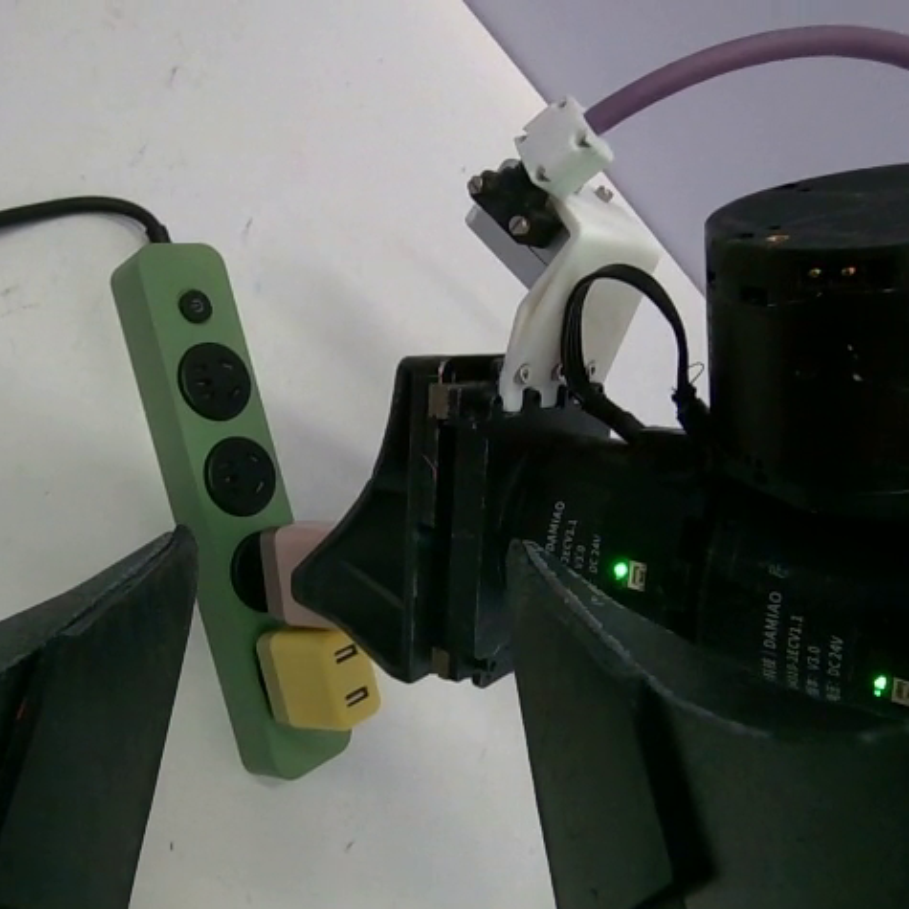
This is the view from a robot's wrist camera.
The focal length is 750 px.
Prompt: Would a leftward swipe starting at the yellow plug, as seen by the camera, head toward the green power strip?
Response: yes

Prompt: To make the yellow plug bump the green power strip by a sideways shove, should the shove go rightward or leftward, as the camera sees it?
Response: leftward

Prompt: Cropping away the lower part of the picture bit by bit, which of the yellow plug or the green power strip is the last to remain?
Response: the green power strip

